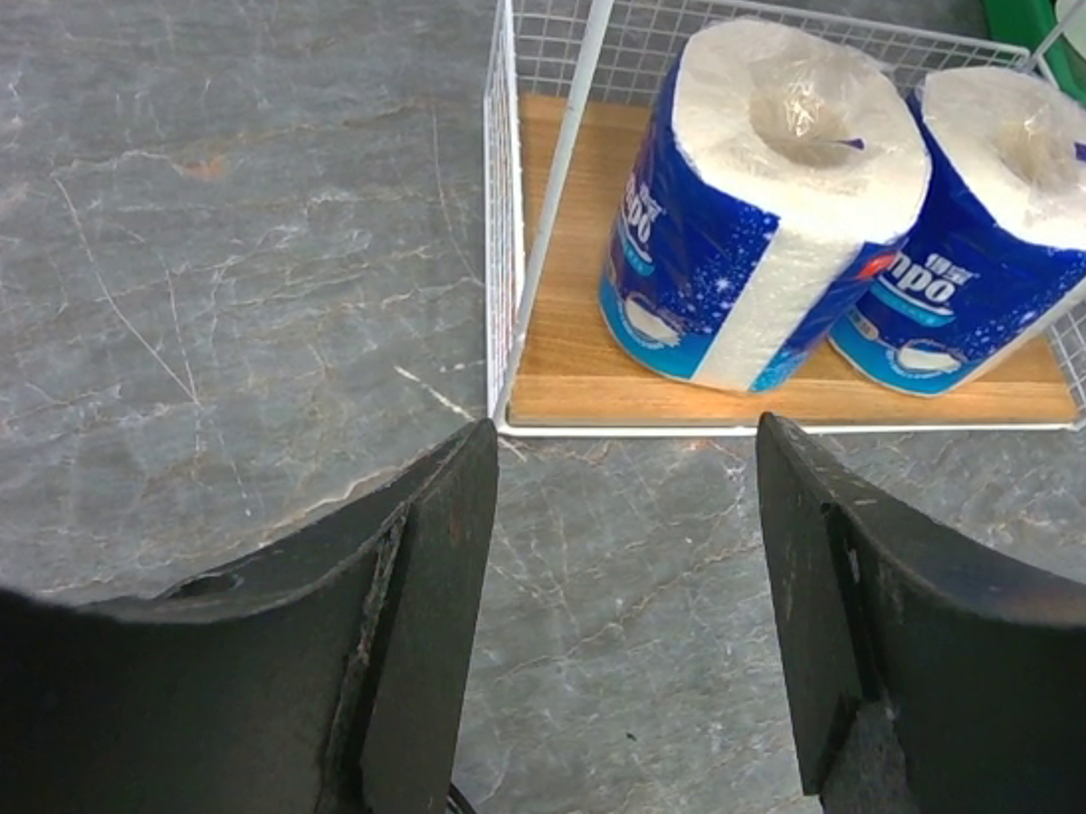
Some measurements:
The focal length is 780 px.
In image pixel coordinates, with x growing rightward, does the blue-white roll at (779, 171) have a smaller x value than the bottom tier?
A: yes B: no
B
Loading items starting from the right side of the image, is the blue-white roll loaded before or after the bottom tier?
A: before B: after
A
Which of the blue-white roll or the bottom tier would a wiper moving downward from the image's top border reach sooner?
A: the blue-white roll B: the bottom tier
A
